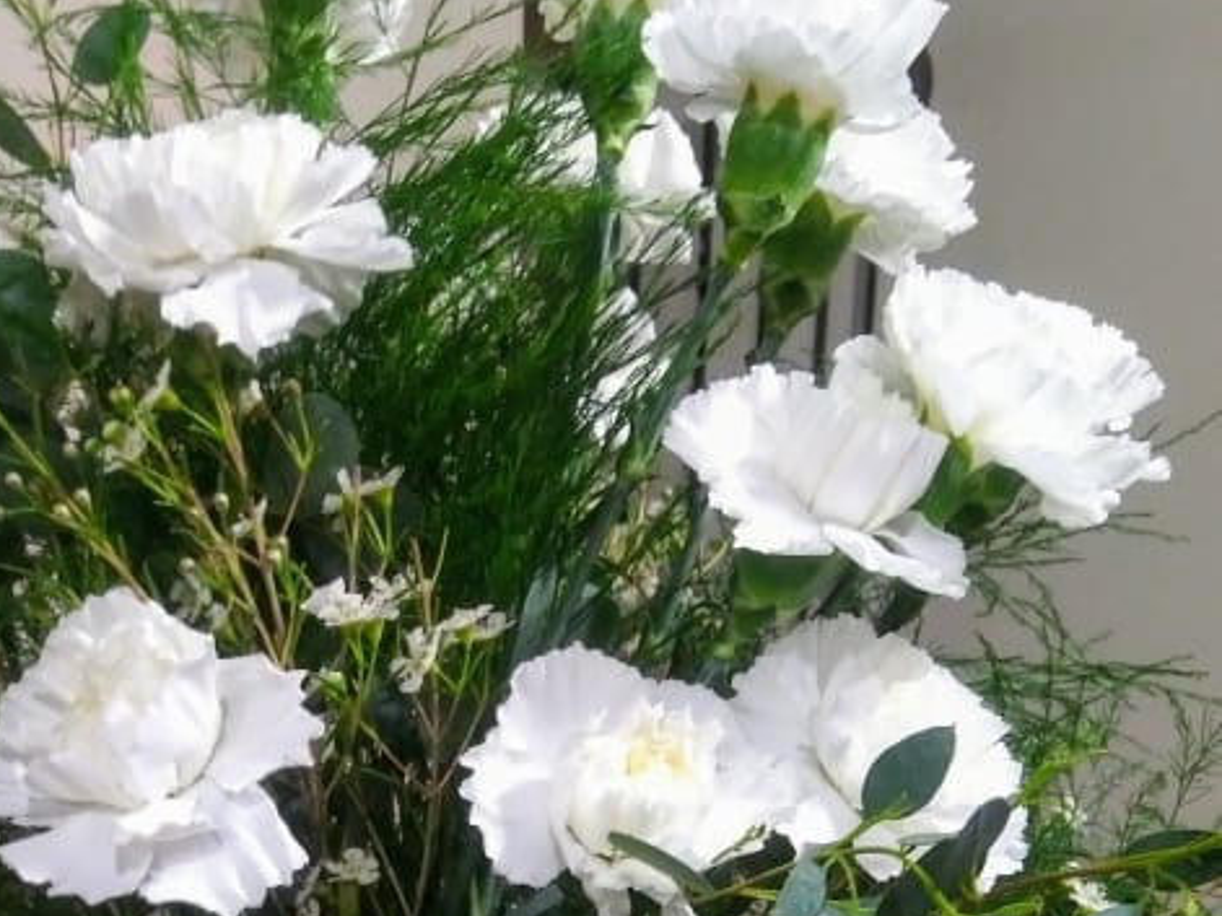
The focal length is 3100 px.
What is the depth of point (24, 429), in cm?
60.1
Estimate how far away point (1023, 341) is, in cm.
55.4
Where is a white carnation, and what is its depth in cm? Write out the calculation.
Position in the image: (227, 224)
Opposite edges: (45, 208), (408, 247)
Apparent size = √((408 − 45)² + (247 − 208)²) = 365 px
Real size ≈ 6.4 cm
Depth = focal length × real size ÷ apparent size = 3100 × 6.4 ÷ 365 = 54.4 cm
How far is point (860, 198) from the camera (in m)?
0.59
